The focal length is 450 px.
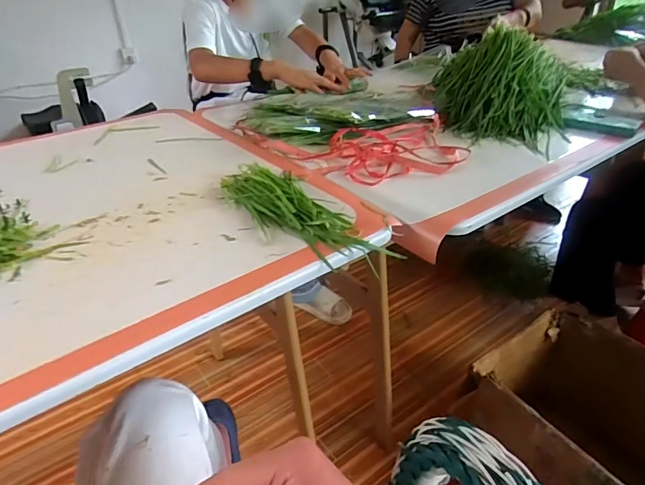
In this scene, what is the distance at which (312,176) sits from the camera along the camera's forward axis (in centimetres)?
73.9

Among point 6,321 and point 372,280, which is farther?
point 372,280

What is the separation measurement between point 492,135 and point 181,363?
102.0cm

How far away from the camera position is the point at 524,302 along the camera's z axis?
5.221 feet

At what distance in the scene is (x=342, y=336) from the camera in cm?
147.5

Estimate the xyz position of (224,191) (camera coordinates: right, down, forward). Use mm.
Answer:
(-150, -79, 684)

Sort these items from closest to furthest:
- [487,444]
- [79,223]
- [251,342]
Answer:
[487,444] < [79,223] < [251,342]

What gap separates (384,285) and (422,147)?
0.890ft

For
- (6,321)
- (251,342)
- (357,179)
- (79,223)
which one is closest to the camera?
(6,321)

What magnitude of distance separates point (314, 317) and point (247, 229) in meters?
0.944

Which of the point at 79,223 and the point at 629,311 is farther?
the point at 629,311

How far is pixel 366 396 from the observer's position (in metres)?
1.165

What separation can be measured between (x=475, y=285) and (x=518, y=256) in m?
0.202

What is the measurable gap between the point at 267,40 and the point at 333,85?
44.7 centimetres

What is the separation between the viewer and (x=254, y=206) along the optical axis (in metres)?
0.640

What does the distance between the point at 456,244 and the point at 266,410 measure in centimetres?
96.4

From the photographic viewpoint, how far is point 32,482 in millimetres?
1071

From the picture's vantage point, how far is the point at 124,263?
55.2 centimetres

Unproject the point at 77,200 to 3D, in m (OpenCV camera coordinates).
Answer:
(-0.384, -0.066, 0.699)

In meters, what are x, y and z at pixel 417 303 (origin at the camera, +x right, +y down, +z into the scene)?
(0.324, 0.208, 1.520)

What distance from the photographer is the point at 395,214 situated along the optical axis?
65.7 cm

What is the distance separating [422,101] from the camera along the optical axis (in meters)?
1.035

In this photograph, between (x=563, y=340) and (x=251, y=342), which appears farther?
(x=251, y=342)
